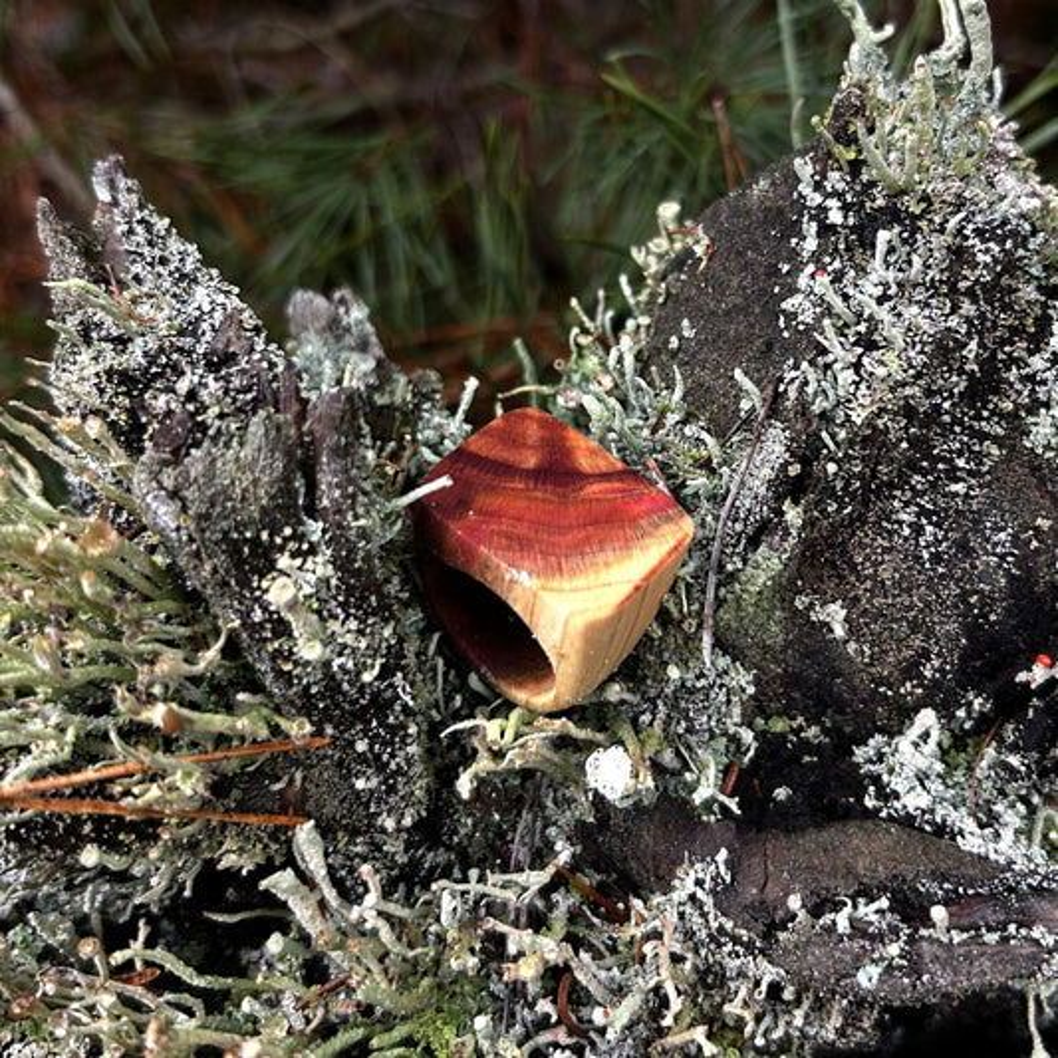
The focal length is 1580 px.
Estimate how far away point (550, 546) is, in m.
0.15
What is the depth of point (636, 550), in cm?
15.4
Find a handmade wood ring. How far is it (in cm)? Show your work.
Position in the image: (544, 556)
Edge pixels: (509, 413), (580, 695)
Apparent size = √((580 − 509)² + (695 − 413)²) = 291 px
Physical size ≈ 2.9 cm
Distance from the camera = focal length × physical size ÷ apparent size = 1580 × 2.9 ÷ 291 = 15.7 cm
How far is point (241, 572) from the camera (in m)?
0.15
